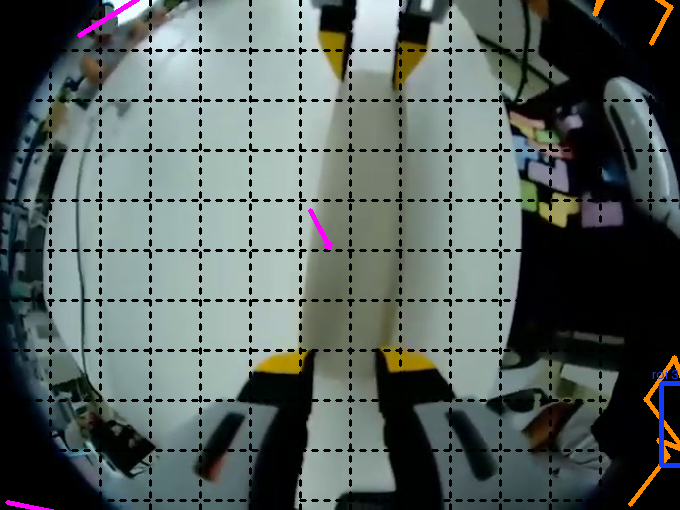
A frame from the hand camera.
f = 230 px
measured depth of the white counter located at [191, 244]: 15.8 cm.
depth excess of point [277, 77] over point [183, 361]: 2.6 cm.
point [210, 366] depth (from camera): 14.9 cm.
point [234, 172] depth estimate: 16.3 cm.
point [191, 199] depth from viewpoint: 16.1 cm.
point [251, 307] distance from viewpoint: 15.4 cm.
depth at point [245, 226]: 15.9 cm.
